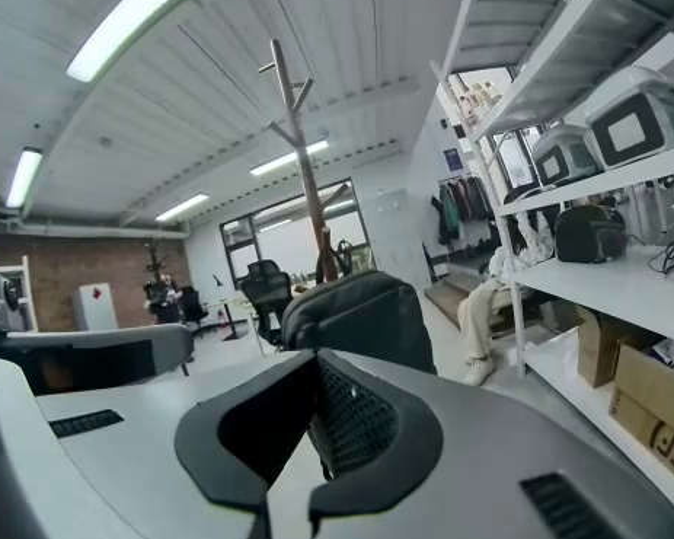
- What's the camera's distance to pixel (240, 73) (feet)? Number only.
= 4.8
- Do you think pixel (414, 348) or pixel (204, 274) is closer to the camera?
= pixel (414, 348)
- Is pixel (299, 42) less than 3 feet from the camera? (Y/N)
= N.
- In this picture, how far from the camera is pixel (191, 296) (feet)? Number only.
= 13.0
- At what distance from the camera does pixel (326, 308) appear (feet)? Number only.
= 1.3
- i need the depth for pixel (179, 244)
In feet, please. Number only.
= 13.5
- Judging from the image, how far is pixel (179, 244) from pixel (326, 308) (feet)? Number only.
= 16.8
